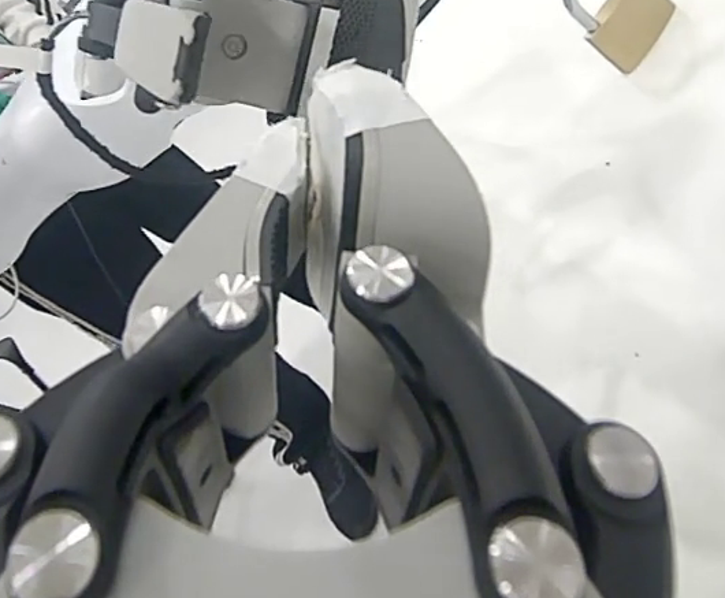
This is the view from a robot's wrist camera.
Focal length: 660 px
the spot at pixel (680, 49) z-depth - 0.33 meters.
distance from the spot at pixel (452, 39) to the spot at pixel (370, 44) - 0.34 meters.
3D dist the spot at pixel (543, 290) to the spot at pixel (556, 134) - 0.10 meters.
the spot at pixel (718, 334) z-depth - 0.26 meters.
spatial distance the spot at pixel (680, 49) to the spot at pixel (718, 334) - 0.16 meters.
